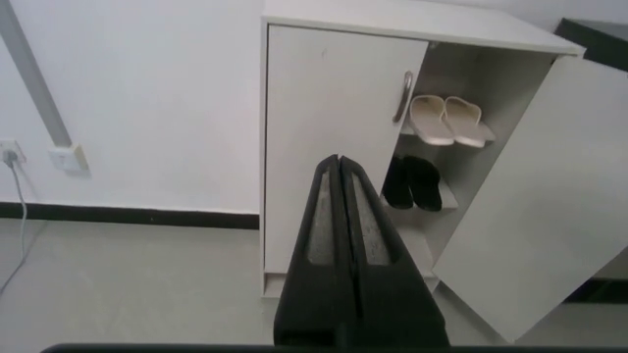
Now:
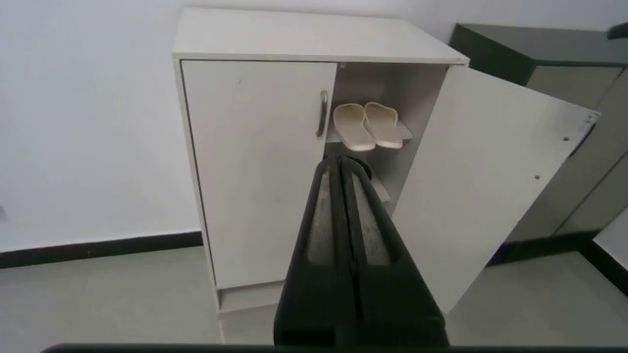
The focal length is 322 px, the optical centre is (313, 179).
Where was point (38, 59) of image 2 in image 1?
[136, 28]
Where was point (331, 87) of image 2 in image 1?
[417, 69]
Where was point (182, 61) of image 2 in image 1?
[269, 25]
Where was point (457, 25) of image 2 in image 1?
[564, 21]
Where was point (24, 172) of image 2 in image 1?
[109, 134]
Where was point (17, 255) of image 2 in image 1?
[93, 211]
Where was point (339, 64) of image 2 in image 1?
[430, 43]
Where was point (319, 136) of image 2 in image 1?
[396, 122]
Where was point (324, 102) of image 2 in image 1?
[406, 86]
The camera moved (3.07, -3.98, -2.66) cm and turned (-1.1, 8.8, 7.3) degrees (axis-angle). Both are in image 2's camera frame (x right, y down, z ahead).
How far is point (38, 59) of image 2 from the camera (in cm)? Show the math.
Same point in image 1: (136, 28)
Lens distortion: small
Without the rotation = (136, 28) rotated by (1.1, -8.8, -7.3) degrees = (42, 33)
Parallax in y = 33 - 59 = -26 px
Pixels from centre = 33 - 179 = -146 px
Depth = (focal length · move down - pixels from centre · move ahead) / parallax = (322 · (-3.98) - (-146) · (-2.66)) / (-26) = (-1281.56 - 388.36) / (-26) = -1669.92 / (-26) = 64.2 cm
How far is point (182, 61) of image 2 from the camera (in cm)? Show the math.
Same point in image 1: (269, 25)
Lens distortion: small
Without the rotation = (269, 25) rotated by (1.1, -8.8, -7.3) degrees = (196, 22)
Parallax in y = 22 - 61 = -39 px
Pixels from centre = 22 - 179 = -157 px
Depth = (focal length · move down - pixels from centre · move ahead) / parallax = (322 · (-3.98) - (-157) · (-2.66)) / (-39) = (-1281.56 - 417.62) / (-39) = -1699.18 / (-39) = 43.6 cm
